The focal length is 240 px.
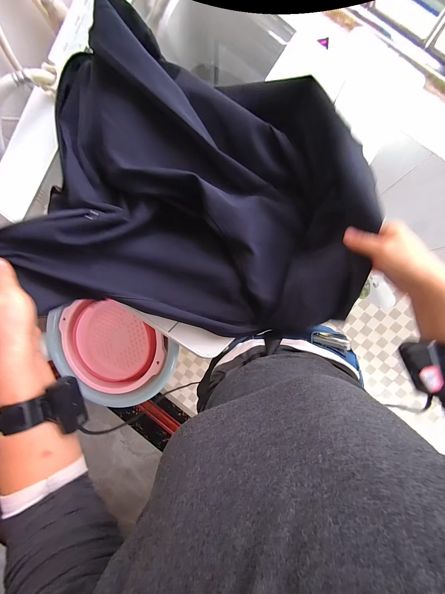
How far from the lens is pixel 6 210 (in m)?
0.47

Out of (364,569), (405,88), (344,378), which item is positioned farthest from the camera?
(405,88)

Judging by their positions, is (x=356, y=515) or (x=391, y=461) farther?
(x=391, y=461)

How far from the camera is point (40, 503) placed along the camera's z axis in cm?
26.2

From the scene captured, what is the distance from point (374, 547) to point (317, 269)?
12.37 inches

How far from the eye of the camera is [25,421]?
282 millimetres

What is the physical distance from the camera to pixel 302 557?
0.413ft

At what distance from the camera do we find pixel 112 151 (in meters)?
0.34

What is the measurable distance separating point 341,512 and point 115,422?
158.5 centimetres

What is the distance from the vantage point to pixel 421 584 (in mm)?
103

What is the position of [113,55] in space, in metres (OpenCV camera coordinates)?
(-0.134, -0.294, 0.329)

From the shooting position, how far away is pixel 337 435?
0.586ft

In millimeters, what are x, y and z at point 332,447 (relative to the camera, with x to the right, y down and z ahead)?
(84, 115, 171)

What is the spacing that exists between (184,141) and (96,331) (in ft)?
2.44

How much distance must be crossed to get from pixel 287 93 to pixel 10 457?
59.7 cm

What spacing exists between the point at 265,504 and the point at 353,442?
0.259ft

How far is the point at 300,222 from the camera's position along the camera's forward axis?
0.39 metres

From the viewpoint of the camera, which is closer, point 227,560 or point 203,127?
point 227,560

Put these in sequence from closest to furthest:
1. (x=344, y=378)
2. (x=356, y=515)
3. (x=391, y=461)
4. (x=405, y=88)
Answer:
(x=356, y=515) → (x=391, y=461) → (x=344, y=378) → (x=405, y=88)

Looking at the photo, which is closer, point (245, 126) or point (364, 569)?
point (364, 569)

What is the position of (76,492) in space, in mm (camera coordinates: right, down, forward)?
(-179, 243, 278)

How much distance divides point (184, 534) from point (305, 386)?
0.15m

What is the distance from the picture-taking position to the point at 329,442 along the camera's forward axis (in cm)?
17.5
